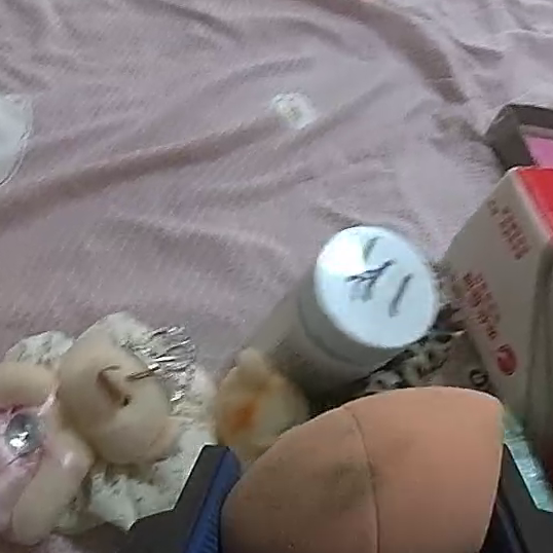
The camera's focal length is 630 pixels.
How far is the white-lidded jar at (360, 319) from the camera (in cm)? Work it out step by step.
Real span ≈ 4.2 cm
Edge pixels: (307, 273), (398, 352)
Apparent span = √((398 - 307)² + (352 - 273)²) = 121 px
Depth = focal length · real span / apparent span = 630 · 4.2 / 121 = 21.9 cm
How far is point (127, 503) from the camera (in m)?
0.21
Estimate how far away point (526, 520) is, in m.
0.09
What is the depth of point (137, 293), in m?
0.29
